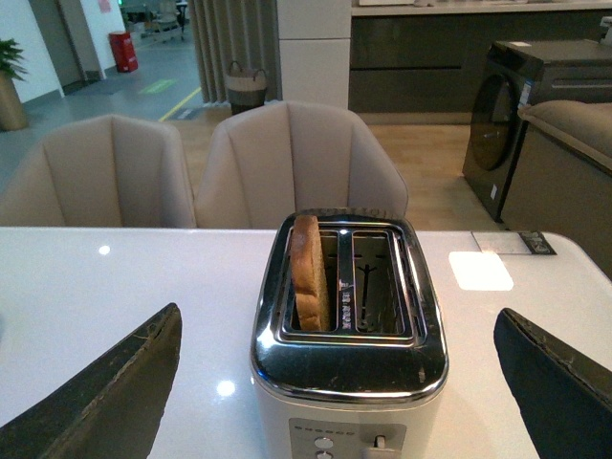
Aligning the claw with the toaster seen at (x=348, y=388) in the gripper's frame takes 2 centimeters right and 15 centimeters down.
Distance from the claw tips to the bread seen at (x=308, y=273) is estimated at 21 centimeters.
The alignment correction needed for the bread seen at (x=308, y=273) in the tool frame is 1 centimeter left and 11 centimeters down.
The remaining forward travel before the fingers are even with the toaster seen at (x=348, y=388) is 10 centimeters.
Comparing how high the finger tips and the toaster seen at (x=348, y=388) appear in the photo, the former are higher.
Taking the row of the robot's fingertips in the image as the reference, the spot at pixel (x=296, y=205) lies above it.
